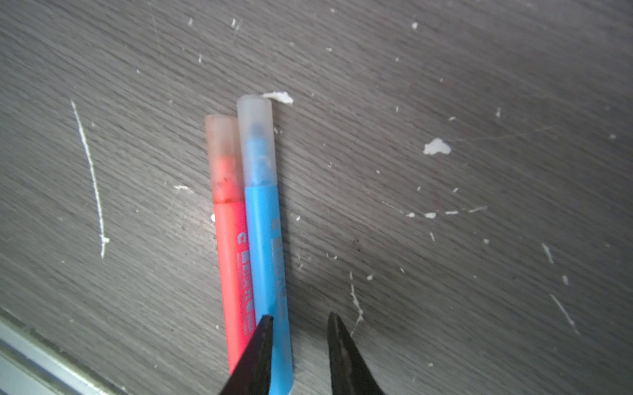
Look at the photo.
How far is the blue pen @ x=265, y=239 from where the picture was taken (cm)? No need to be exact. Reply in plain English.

In camera coordinates, the blue pen @ x=265, y=239 has a depth of 10 cm.

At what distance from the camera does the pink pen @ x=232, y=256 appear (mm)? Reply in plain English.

The camera is separated from the pink pen @ x=232, y=256 by 99 mm.

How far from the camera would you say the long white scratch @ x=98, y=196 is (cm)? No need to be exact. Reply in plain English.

The estimated depth of the long white scratch @ x=98, y=196 from the camera is 12 cm.

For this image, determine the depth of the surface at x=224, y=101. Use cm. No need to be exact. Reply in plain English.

In this image, the depth of the surface at x=224, y=101 is roughly 11 cm.

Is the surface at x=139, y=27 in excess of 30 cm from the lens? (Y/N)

N

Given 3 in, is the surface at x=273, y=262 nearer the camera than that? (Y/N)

N

